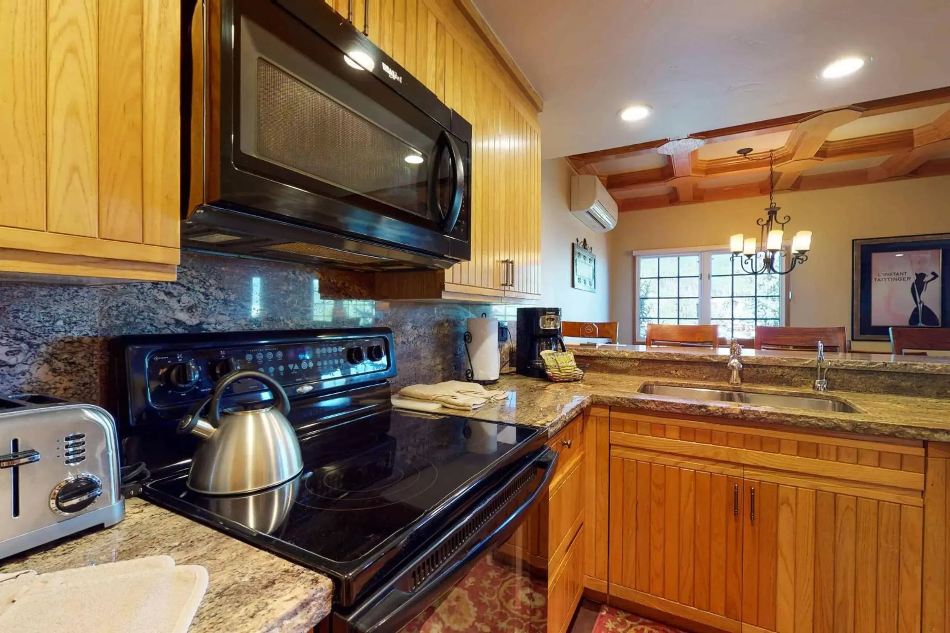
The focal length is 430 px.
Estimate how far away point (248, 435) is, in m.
0.749
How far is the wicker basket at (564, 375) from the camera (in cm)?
191.4
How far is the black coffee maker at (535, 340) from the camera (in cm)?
206.2
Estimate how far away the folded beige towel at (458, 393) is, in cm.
148.2
